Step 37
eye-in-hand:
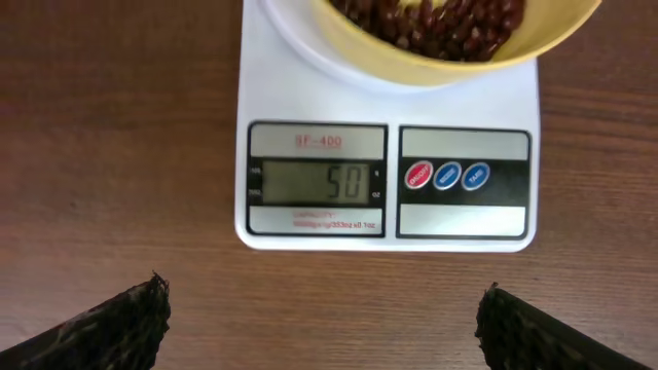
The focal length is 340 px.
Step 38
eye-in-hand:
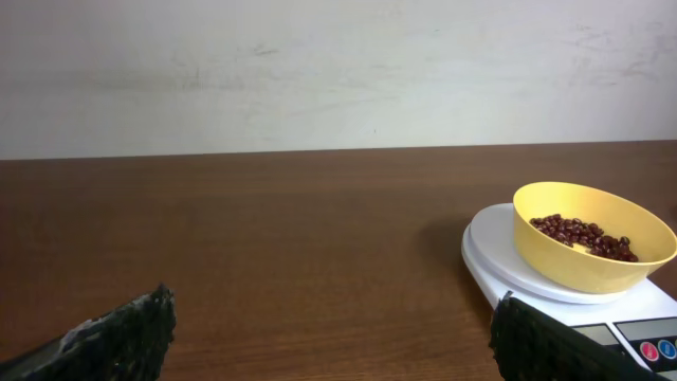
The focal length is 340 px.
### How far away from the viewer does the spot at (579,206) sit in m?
0.343 m.

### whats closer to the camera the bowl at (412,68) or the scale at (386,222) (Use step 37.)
The bowl.

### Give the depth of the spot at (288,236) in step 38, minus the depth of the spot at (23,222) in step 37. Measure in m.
0.233 m.

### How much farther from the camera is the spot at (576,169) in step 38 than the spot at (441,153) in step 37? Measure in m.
0.403 m.

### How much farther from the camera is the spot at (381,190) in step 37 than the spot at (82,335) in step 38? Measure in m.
0.099 m.

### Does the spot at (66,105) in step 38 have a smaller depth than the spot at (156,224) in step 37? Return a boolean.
False

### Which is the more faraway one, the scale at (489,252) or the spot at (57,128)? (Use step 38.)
The spot at (57,128).

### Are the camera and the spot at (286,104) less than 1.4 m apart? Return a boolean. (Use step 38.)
True

